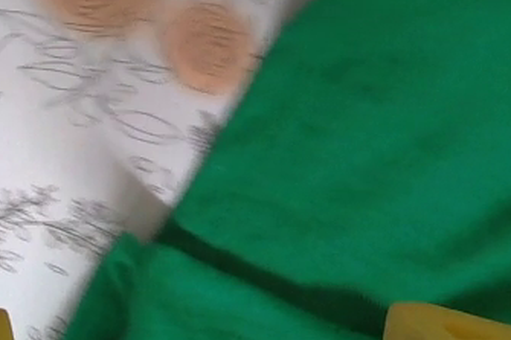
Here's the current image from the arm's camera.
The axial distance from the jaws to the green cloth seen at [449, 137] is 107 millimeters.
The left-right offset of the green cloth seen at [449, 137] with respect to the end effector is 86 millimeters right.
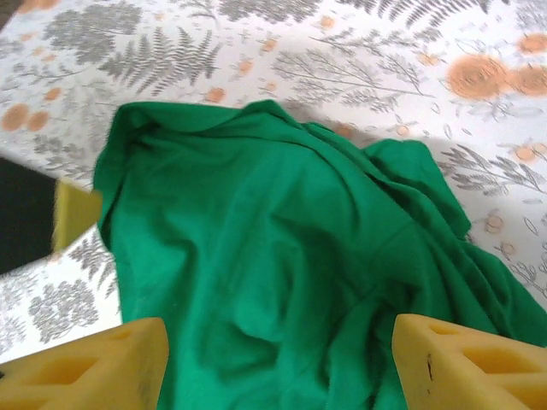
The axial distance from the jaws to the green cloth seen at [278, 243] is 98 millimeters.
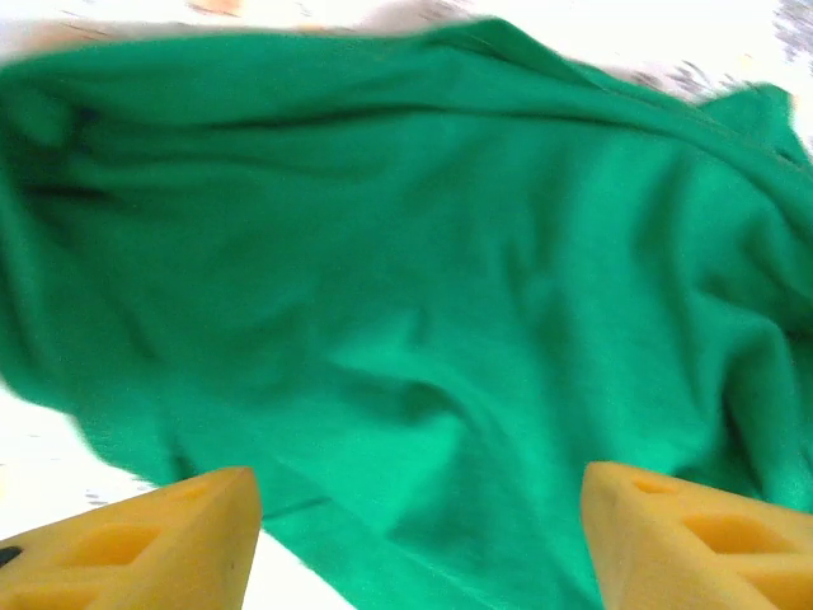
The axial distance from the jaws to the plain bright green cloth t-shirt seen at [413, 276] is 104 millimeters.
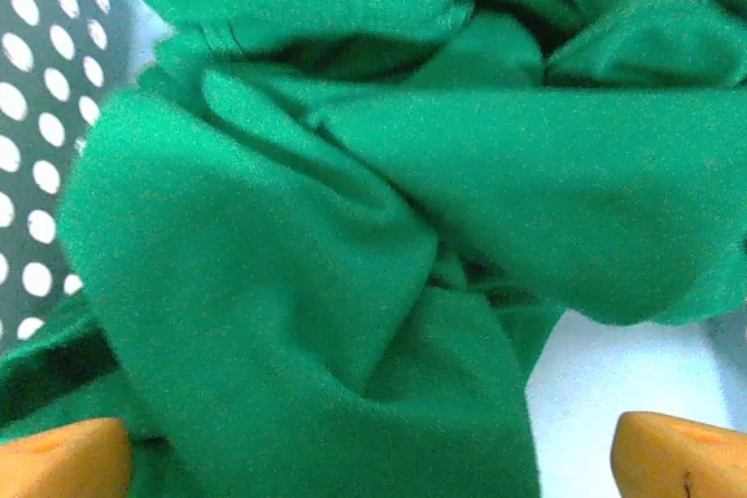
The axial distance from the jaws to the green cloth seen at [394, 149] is 17 millimeters.
